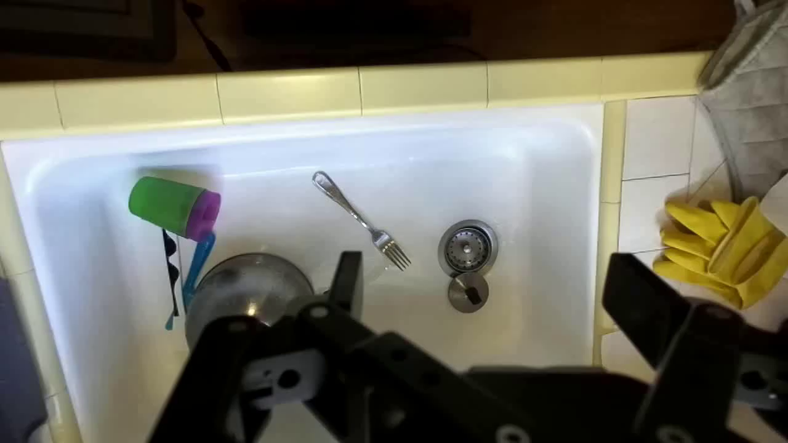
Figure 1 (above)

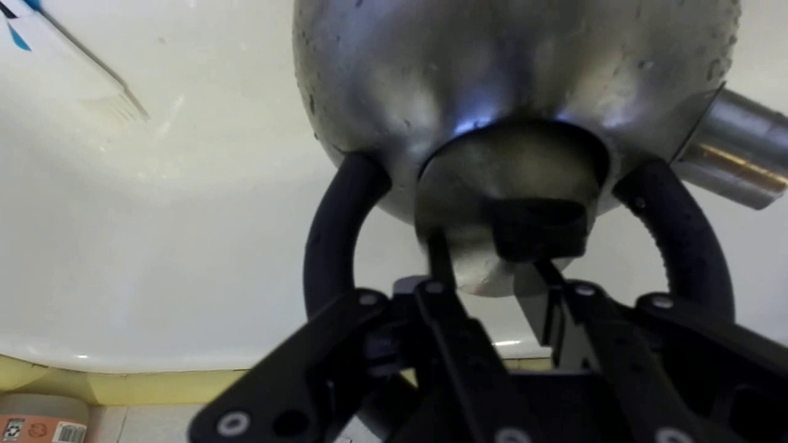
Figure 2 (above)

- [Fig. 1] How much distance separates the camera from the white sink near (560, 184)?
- Around 723 mm.
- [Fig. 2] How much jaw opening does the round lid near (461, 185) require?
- Close to 56 mm.
